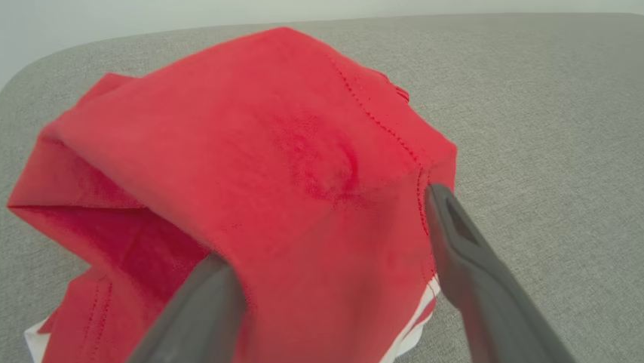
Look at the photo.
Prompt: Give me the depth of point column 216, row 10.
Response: 0.45 m

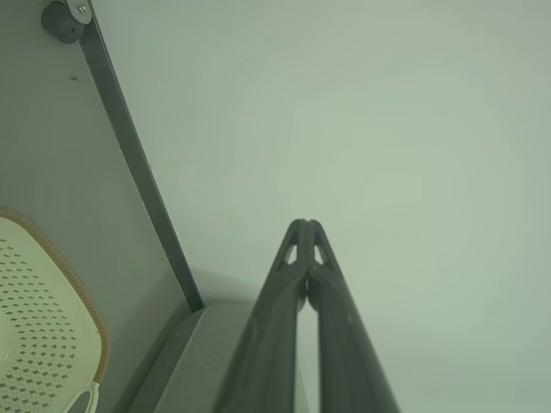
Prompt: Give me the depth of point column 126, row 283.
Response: 0.66 m

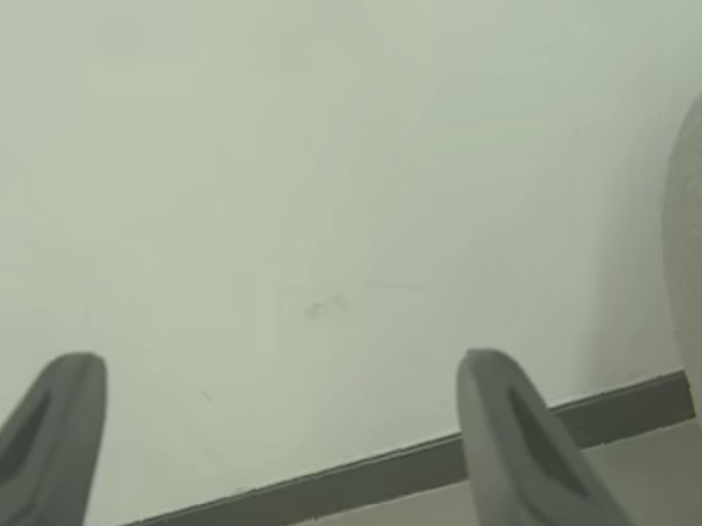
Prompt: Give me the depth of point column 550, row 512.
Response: 0.08 m

